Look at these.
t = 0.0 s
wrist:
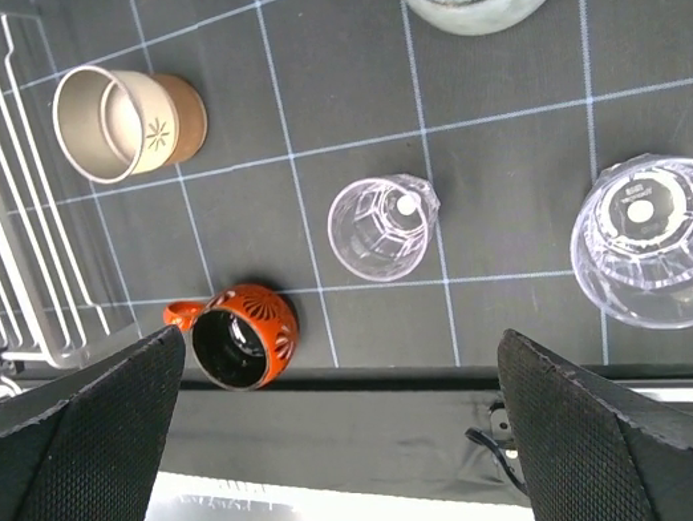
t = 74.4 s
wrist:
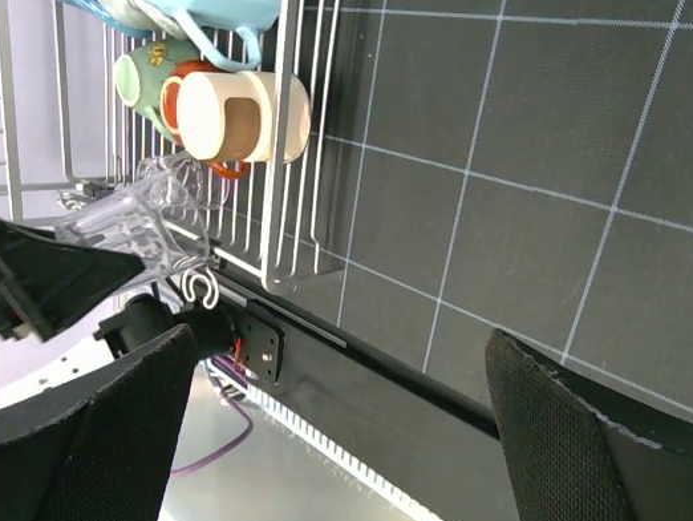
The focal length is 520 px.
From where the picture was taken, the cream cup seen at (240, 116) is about 38.5 cm away.
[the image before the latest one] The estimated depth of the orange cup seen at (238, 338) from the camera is 45.0 cm.
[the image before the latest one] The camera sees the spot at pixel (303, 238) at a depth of 41.8 cm.
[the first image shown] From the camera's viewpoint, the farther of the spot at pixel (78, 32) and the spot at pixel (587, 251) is the spot at pixel (78, 32).
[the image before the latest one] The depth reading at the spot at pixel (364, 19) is 35.0 cm.
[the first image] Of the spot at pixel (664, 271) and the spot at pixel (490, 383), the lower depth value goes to the spot at pixel (664, 271).
